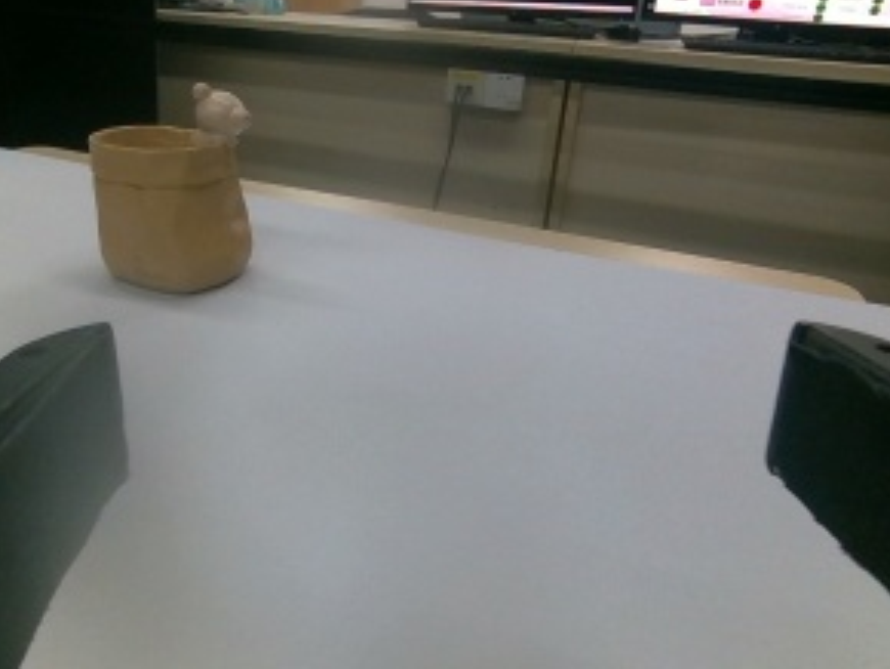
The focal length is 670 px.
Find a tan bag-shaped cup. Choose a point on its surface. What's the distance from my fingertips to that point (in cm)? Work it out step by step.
Where the fingertips would meet: at (437, 351), depth ≈ 11.2 cm
Tan bag-shaped cup: at (173, 207), depth ≈ 33.8 cm
Ahead = object depth - fingertip depth = 33.8 - 11.2 = 22.6 cm
Right of the fingertips ≈ -11.6 cm
Down from the fingertips ≈ -5.7 cm
Straight-line distance = √(ahead² + right² + down²) = √(22.6² + (-11.6)² + (-5.7)²) = 26.0 cm
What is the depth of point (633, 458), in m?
0.247
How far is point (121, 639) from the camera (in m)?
0.172
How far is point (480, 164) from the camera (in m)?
1.517
